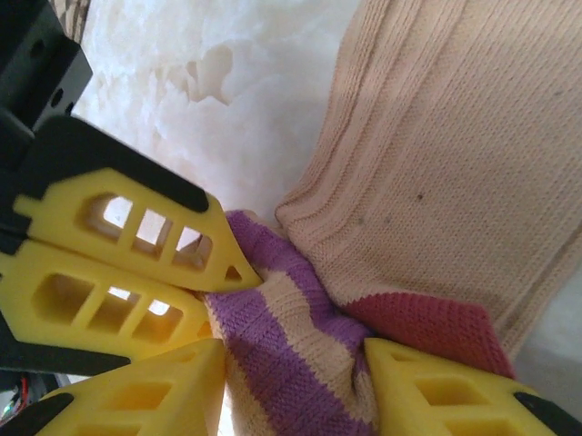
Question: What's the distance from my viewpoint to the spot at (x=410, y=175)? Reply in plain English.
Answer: Estimated at 0.100 m.

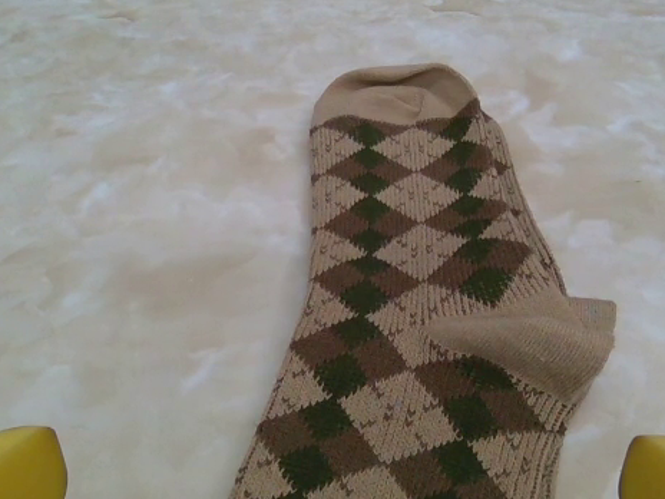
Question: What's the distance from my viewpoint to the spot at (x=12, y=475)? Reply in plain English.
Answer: Estimated at 0.081 m.

